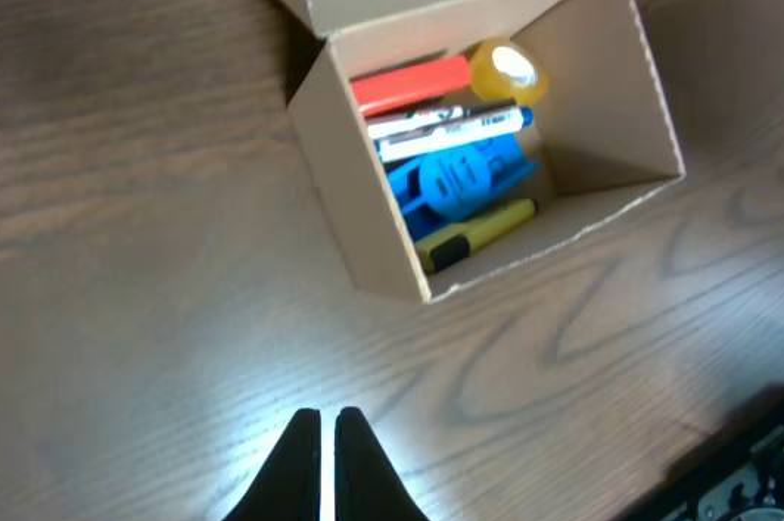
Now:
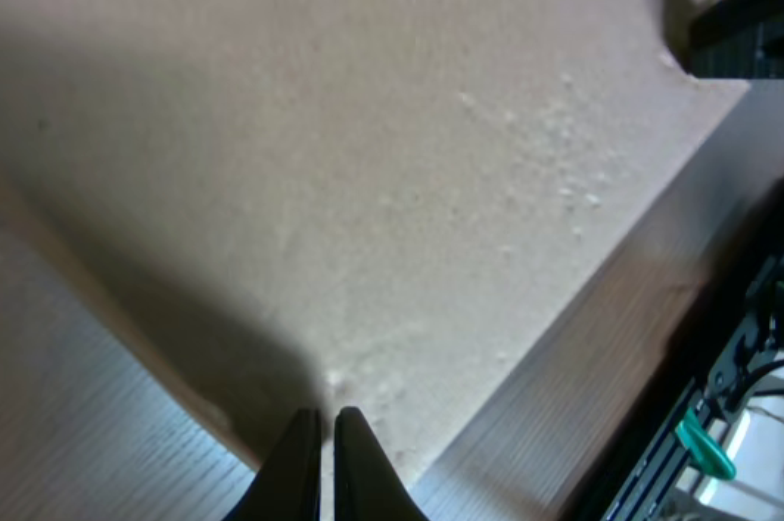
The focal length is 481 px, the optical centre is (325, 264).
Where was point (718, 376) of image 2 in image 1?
[708, 508]
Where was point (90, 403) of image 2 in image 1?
[235, 306]
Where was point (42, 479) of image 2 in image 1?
[192, 339]
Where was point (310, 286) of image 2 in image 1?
[402, 227]
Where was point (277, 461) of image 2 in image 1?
on the gripper
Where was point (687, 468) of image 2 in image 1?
out of view
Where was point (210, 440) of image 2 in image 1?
[291, 365]
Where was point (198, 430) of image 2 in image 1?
[287, 354]
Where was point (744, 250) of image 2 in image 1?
[761, 419]
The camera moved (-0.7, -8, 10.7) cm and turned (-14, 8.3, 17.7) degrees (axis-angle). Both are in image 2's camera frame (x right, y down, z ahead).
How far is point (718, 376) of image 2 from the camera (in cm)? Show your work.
Match in image 1: (708, 508)
Lens distortion: small
Without the rotation = (708, 508) rotated by (14, -8.3, -17.7) degrees = (618, 264)
Shift in y = 264 - 376 = -112 px
Pixels from centre = 264 - 264 = 0 px
Depth = (focal length · move down - pixels from centre · move ahead) / shift = (481 · (-8) - 0 · 10.7) / (-112) = (-3848 - 0) / (-112) = -3848 / (-112) = 34.4 cm
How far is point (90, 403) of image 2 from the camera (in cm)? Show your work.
Match in image 1: (235, 306)
Lens distortion: small
Without the rotation = (235, 306) rotated by (14, -8.3, -17.7) degrees = (160, 226)
Shift in y = 226 - 403 = -177 px
Pixels from centre = 226 - 264 = -38 px
Depth = (focal length · move down - pixels from centre · move ahead) / shift = (481 · (-8) - (-38) · 10.7) / (-177) = (-3848 - (-406.6)) / (-177) = -3441.4 / (-177) = 19.4 cm
